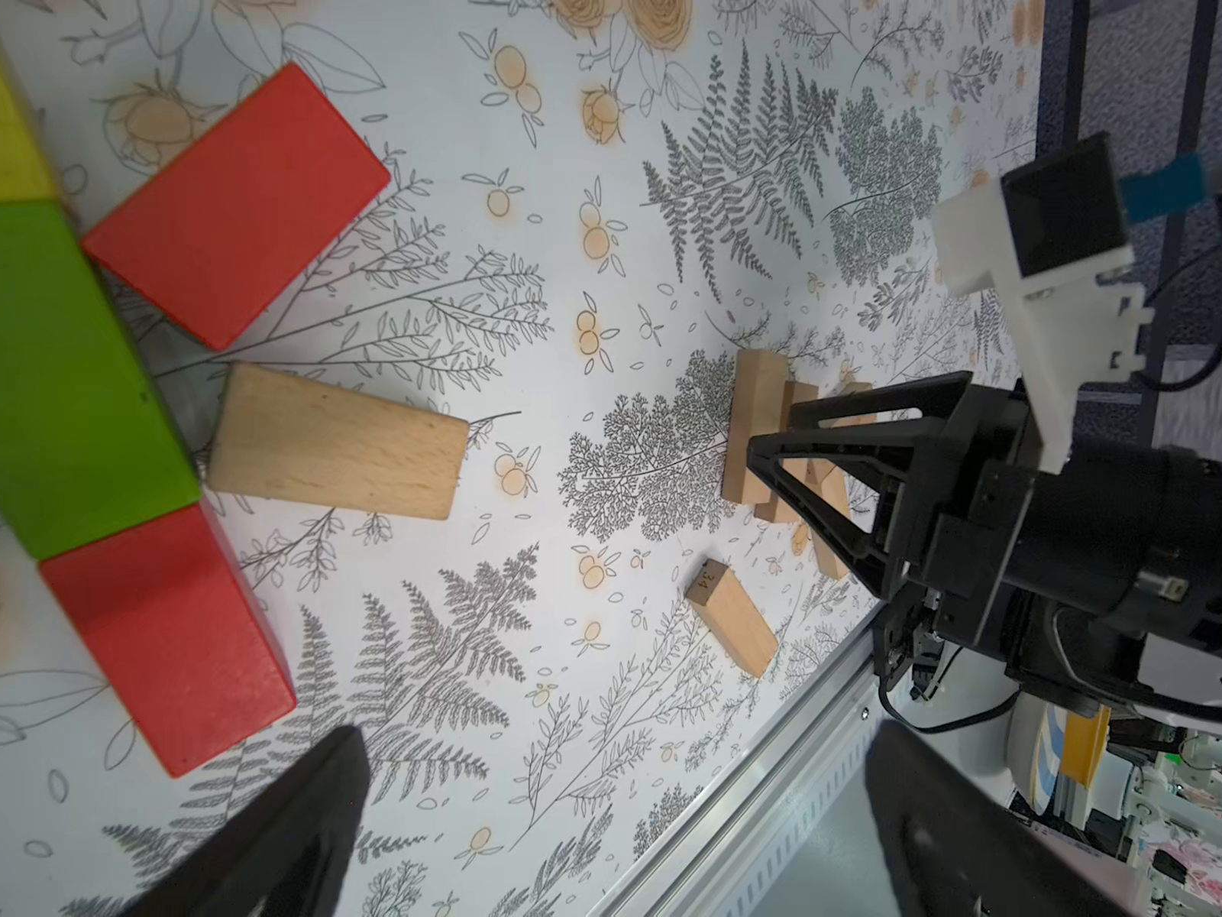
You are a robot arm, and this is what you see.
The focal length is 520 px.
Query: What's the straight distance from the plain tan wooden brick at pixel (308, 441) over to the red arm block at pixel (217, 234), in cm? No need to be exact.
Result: 5cm
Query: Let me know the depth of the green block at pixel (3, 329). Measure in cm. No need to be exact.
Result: 10cm
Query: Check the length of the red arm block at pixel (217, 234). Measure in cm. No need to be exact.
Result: 6cm
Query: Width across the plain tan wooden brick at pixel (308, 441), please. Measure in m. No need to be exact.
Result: 0.03m
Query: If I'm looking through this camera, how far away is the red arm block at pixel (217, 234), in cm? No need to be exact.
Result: 11cm
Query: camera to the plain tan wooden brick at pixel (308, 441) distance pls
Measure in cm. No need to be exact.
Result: 13cm
